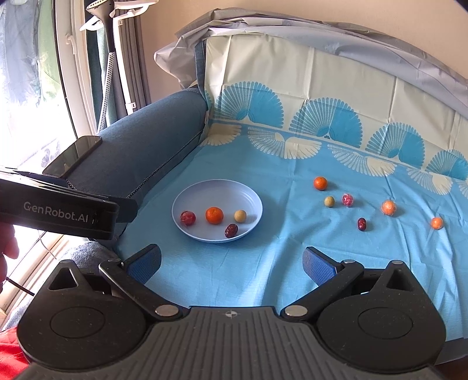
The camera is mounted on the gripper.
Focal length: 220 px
**Question:** I'd like to know the width of the plate at [230, 195]. Round it.
**Answer:** The breadth of the plate at [230, 195] is about 0.20 m.

**Question:** which one is more distant the orange fruit at [215, 215] or the plate at [230, 195]
**Answer:** When the orange fruit at [215, 215] and the plate at [230, 195] are compared by camera distance, the farther is the plate.

**Question:** What's the camera depth reading for the red fruit at [187, 217]? Round it.
**Answer:** The red fruit at [187, 217] appears at a camera distance of 0.45 m.

